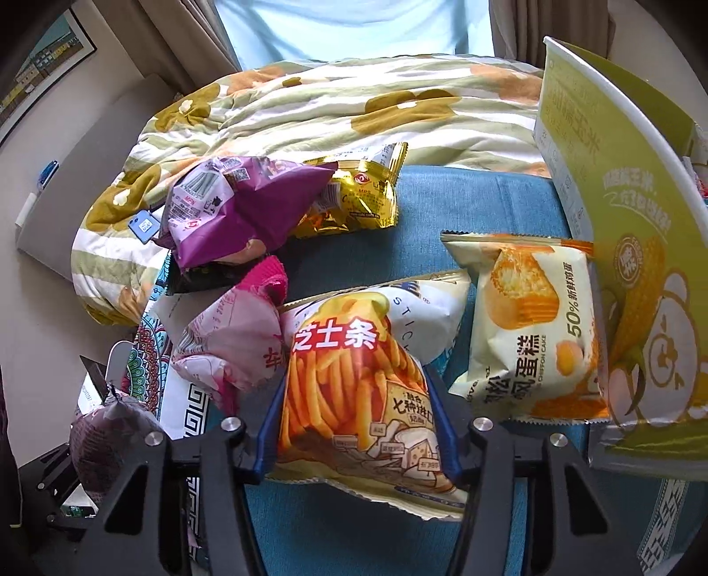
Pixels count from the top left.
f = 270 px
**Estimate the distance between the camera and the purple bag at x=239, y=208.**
5.4 inches

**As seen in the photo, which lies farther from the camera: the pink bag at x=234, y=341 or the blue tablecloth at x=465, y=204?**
the blue tablecloth

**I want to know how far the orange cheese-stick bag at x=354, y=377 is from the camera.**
3.3 inches

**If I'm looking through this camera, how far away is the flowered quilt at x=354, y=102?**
22.5 inches

